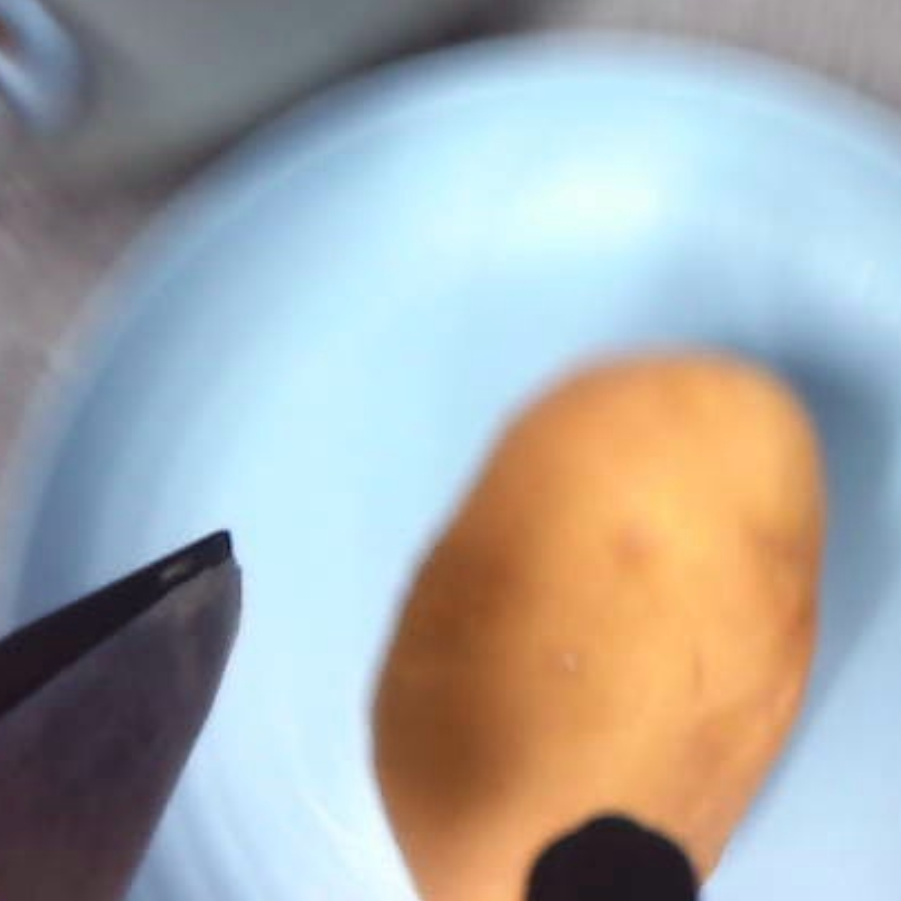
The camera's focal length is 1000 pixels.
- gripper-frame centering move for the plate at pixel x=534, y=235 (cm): left 1.2, up 2.5
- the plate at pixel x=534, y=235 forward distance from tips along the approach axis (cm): 7.9
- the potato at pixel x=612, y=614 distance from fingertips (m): 0.008
